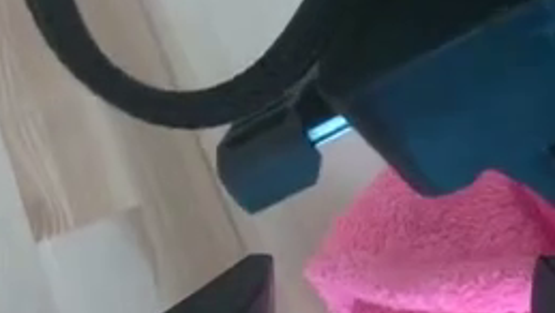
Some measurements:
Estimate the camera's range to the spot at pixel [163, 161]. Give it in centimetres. 31.2 centimetres.
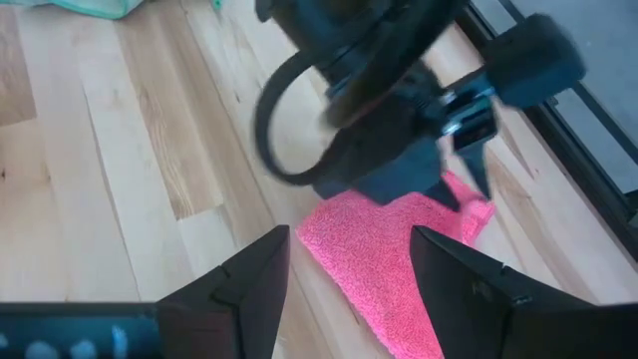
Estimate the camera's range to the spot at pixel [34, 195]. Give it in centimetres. 27.6 centimetres.
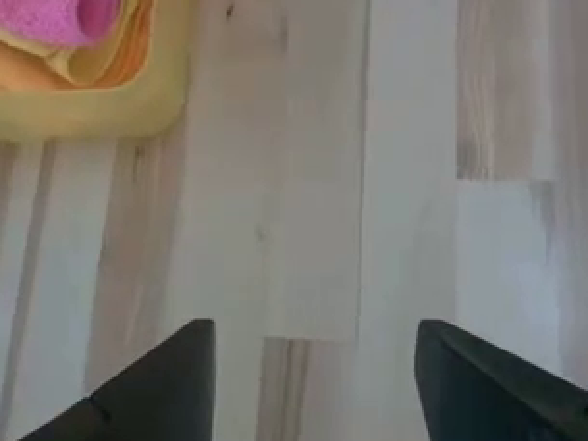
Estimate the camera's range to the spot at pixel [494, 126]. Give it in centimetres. 30.8 centimetres.
